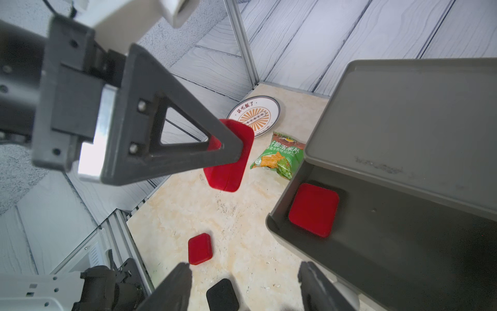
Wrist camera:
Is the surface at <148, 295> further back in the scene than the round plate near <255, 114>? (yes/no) No.
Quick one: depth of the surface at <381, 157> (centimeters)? 19.5 centimeters.
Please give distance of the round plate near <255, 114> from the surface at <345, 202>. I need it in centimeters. 45.1 centimeters.
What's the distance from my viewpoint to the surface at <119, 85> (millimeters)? 88 millimeters.
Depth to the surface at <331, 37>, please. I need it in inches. 18.5 inches.
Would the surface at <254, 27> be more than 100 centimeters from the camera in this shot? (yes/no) No.
